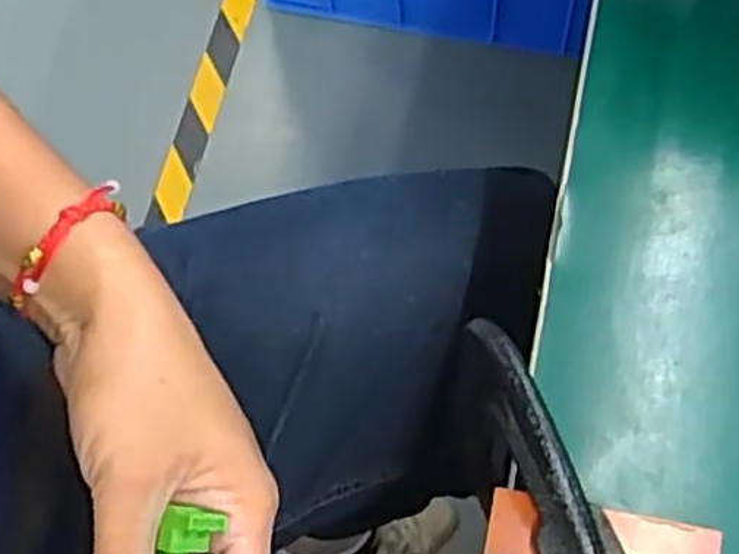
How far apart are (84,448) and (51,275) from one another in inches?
2.61

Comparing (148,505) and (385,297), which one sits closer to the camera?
(148,505)

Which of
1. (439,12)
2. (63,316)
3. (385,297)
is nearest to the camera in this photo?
(63,316)

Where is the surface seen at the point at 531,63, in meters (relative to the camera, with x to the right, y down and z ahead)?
(0.220, -0.288, 1.269)

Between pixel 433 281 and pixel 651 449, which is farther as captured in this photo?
pixel 433 281

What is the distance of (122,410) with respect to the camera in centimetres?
31.9

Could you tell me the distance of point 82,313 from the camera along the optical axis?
33.8 centimetres

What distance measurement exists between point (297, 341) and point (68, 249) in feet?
0.540

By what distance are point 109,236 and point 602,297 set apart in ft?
0.590

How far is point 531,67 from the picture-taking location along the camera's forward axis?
127.4 centimetres

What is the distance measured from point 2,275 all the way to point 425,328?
0.210m

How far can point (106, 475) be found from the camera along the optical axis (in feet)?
1.037

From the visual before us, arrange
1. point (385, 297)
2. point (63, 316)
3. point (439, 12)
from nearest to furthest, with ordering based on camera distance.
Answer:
point (63, 316)
point (385, 297)
point (439, 12)

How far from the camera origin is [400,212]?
1.724 feet

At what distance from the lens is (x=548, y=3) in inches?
46.19

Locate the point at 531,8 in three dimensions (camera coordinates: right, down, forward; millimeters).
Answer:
(205, -338, 1186)

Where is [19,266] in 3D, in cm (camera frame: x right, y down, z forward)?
(-12.9, -0.4, 35.7)

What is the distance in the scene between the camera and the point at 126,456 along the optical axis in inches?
12.49

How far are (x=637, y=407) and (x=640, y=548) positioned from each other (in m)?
0.050

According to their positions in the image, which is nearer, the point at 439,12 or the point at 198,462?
the point at 198,462

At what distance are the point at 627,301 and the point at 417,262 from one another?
0.586ft

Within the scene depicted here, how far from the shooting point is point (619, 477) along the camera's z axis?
1.018ft

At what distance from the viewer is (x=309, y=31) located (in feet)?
4.333
